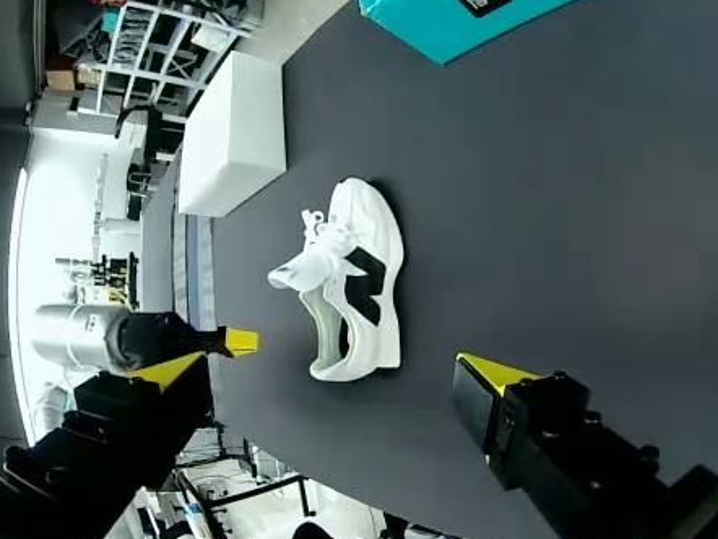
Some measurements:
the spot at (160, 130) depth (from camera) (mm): 2980
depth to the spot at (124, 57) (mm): 2603
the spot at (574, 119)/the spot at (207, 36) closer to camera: spot at (574, 119)
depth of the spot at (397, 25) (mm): 326
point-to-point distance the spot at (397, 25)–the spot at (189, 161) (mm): 715
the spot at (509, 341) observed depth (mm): 364
